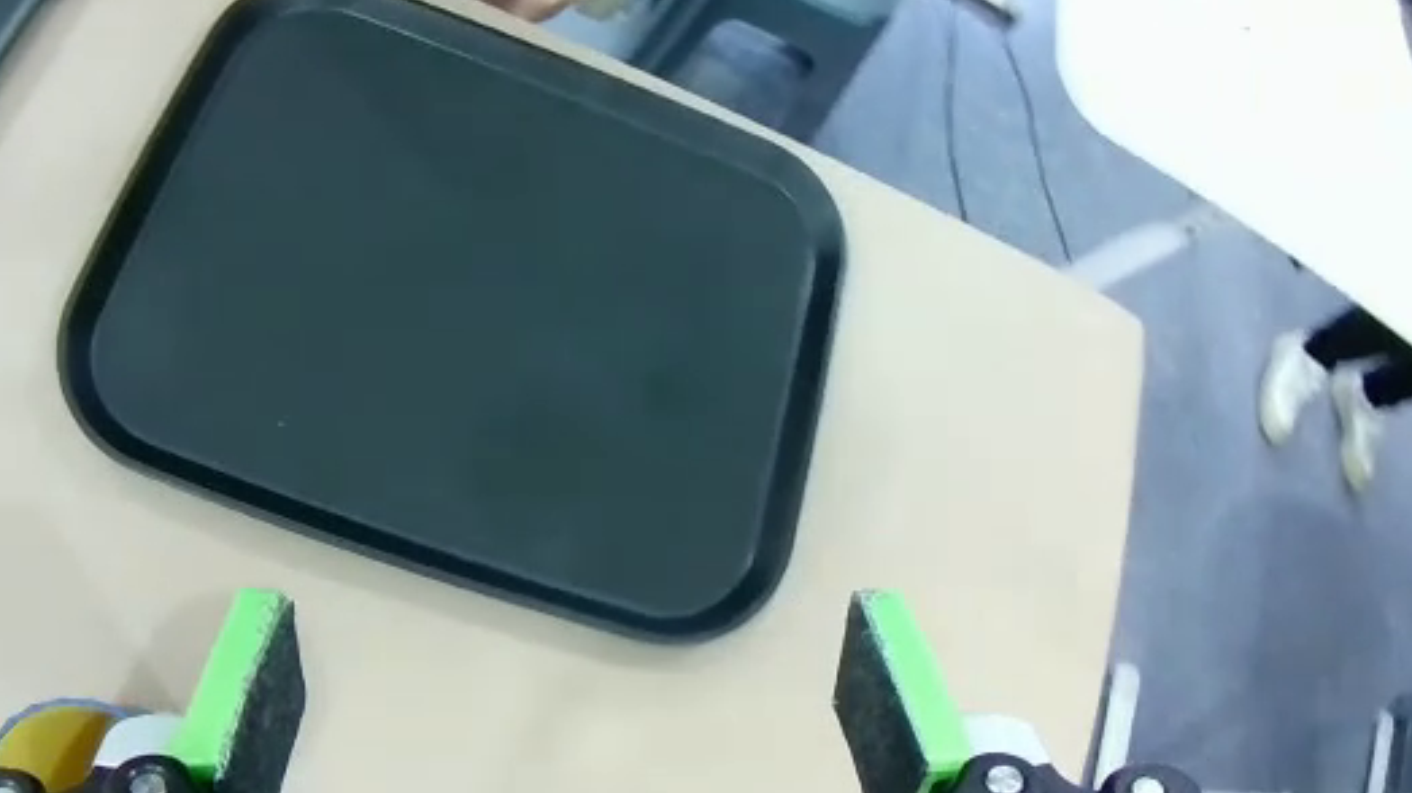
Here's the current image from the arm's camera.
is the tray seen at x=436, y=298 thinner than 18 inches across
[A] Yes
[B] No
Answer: A
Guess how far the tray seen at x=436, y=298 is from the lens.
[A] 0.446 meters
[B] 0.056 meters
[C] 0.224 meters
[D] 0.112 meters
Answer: A
